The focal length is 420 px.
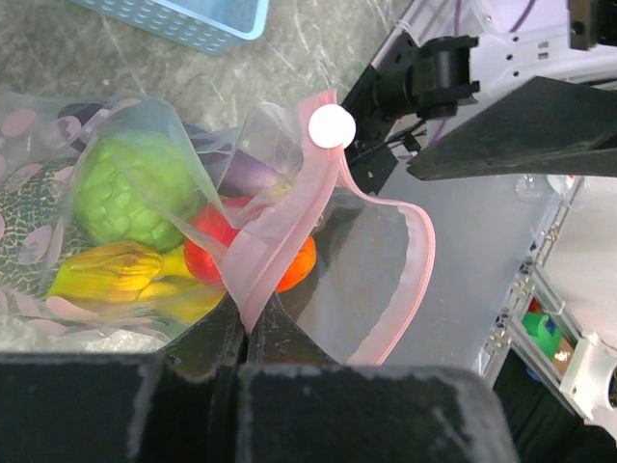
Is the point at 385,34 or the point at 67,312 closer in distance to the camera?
the point at 67,312

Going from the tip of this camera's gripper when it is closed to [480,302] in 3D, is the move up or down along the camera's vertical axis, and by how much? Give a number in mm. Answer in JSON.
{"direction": "down", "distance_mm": 109}

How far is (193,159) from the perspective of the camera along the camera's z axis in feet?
0.686

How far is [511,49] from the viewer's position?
44.8cm

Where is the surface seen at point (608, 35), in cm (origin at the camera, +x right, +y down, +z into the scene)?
(12.1, -7.9, 17.9)

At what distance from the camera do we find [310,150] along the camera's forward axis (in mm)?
161

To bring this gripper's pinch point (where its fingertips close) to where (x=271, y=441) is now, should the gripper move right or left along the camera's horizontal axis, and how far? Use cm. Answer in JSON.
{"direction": "right", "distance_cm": 1.6}

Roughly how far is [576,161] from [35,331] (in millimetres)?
431

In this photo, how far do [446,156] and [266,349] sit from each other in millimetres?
132

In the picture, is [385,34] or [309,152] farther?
[385,34]

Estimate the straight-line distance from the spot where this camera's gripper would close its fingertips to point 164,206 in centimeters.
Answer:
8.6

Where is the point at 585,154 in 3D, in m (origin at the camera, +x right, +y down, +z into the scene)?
(0.100, -0.028, 0.160)

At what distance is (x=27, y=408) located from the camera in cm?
3.0

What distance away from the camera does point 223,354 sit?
79 mm

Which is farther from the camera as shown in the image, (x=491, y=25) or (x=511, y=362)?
(x=511, y=362)

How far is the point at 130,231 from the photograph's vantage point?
209 millimetres

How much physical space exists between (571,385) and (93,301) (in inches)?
39.57

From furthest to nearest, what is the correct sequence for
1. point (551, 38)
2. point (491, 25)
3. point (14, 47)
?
point (491, 25) → point (551, 38) → point (14, 47)

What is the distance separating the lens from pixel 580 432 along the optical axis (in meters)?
1.022

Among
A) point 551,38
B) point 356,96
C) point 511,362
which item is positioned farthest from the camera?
point 511,362

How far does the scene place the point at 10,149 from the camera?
0.333m

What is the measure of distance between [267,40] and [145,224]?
36.6 cm

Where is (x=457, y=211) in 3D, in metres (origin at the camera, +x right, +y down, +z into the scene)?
(0.247, -0.033, 0.718)

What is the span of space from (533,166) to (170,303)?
0.173 m

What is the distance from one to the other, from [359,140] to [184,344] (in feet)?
1.695

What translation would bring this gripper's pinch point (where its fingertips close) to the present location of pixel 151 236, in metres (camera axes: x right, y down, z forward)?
(-0.062, -0.016, 0.060)

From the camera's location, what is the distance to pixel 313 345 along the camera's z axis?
3.39 inches
